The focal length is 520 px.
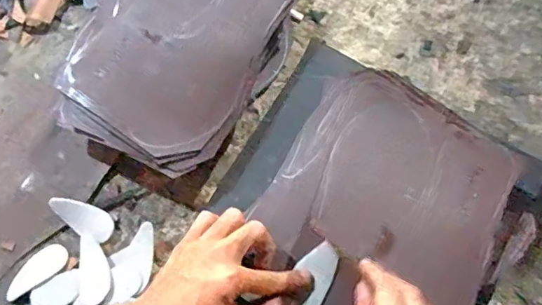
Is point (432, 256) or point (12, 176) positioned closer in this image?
point (432, 256)

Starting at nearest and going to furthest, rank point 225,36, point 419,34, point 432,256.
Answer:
1. point 432,256
2. point 225,36
3. point 419,34

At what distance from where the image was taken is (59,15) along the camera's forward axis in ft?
2.08

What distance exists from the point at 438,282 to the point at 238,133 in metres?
0.25

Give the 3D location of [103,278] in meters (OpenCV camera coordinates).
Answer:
(-0.165, 0.123, 0.512)

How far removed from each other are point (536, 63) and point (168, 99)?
42.9 cm

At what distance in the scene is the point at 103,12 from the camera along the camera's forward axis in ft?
1.80

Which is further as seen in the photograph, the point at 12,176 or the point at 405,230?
the point at 12,176

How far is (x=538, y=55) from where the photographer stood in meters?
0.61

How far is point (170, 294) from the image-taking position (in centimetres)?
41.5

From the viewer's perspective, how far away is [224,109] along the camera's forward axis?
53.4cm

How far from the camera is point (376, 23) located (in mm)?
628

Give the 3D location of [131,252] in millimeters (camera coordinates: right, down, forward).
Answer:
(-140, 100, 522)

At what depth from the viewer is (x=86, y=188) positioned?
0.55 meters

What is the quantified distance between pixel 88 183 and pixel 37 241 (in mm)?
76

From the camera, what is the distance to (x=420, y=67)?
1.998ft

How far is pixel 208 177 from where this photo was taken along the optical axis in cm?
56.4

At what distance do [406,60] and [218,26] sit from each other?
0.23 m

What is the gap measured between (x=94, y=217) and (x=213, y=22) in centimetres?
23.9

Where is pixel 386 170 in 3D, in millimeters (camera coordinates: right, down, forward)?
(111, 16, 507)

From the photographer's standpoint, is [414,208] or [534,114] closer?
[414,208]

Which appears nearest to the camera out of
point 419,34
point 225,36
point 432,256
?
point 432,256
